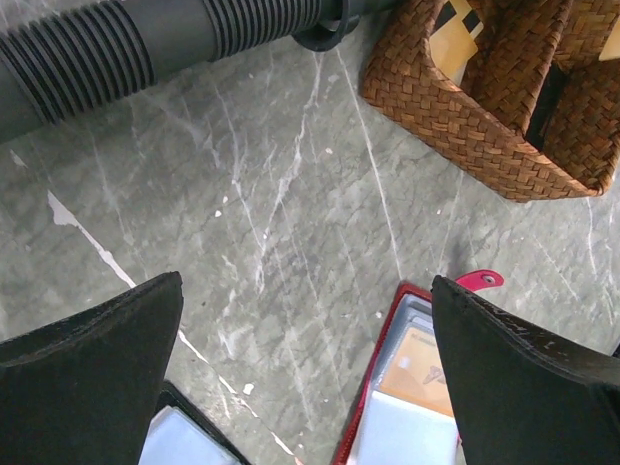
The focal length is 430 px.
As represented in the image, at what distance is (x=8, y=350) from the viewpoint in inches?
3.28

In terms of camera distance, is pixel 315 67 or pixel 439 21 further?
pixel 439 21

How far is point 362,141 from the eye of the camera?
32.9 centimetres

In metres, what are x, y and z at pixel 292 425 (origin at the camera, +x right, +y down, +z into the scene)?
(-0.012, 0.139, 0.310)

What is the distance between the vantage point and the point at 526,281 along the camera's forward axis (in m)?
0.390

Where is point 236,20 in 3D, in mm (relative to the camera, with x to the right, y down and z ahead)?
(-41, -119, 243)

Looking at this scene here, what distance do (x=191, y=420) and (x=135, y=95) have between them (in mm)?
207

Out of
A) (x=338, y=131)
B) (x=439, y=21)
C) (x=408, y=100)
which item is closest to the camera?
(x=408, y=100)

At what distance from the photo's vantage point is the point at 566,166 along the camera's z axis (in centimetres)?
36.0

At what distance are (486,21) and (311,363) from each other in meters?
0.322

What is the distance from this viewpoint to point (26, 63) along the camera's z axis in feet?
0.646

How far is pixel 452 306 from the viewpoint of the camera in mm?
124

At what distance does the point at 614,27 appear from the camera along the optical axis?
23.7 cm

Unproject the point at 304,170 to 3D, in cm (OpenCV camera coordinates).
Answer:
(-0.4, -4.5, 31.3)

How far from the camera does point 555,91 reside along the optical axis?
39.7 centimetres

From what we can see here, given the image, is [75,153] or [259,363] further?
[259,363]

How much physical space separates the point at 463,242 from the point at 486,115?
125mm

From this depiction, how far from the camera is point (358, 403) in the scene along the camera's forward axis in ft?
1.074

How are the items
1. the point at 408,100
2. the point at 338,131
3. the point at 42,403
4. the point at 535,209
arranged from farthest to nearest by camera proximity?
the point at 535,209, the point at 338,131, the point at 408,100, the point at 42,403

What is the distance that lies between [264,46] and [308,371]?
23.3 cm

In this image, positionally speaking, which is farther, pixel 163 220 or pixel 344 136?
pixel 344 136

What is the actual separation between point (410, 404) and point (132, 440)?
0.264 meters

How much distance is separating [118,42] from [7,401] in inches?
7.66
